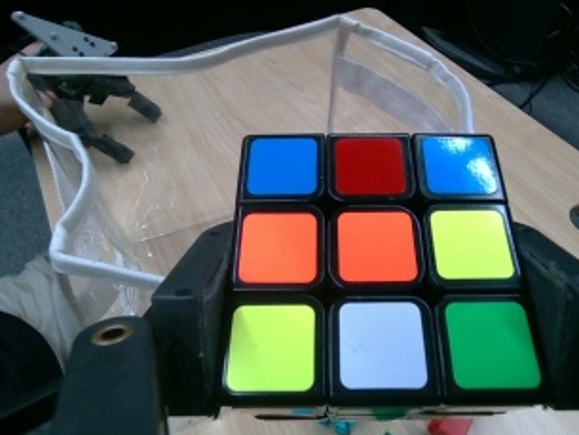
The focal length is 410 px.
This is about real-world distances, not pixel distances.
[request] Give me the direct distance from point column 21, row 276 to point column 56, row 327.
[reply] 3.9 inches
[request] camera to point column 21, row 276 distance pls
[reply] 20.0 inches
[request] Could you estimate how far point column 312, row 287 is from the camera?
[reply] 3.1 inches
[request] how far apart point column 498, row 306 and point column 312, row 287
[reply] 1.4 inches
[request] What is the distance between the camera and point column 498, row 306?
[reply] 2.9 inches
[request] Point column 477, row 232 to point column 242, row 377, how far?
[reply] 2.1 inches
